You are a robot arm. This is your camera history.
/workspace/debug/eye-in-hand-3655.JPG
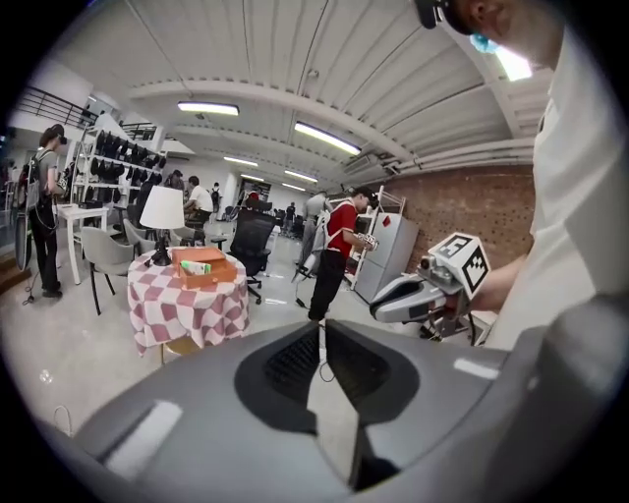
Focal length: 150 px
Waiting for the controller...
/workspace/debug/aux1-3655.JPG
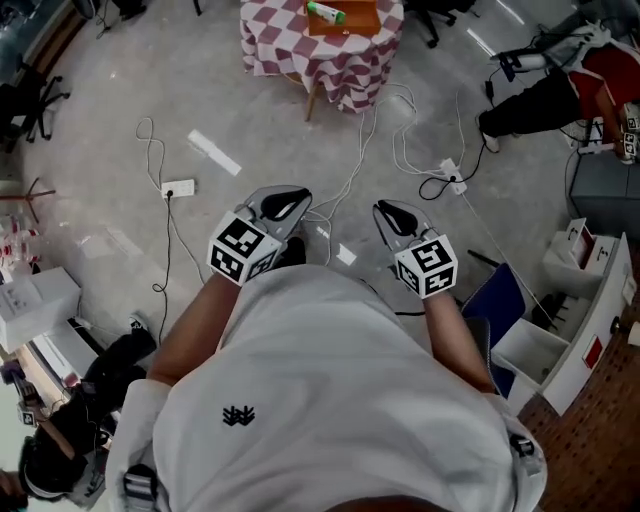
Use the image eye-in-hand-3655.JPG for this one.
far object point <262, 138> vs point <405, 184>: Point <262, 138>
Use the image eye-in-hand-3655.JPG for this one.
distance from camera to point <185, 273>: 0.5 m
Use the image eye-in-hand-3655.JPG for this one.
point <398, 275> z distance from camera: 2.3 m
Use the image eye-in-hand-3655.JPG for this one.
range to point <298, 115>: 2.1 m
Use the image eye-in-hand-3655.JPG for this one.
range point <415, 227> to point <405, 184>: 1.1 m
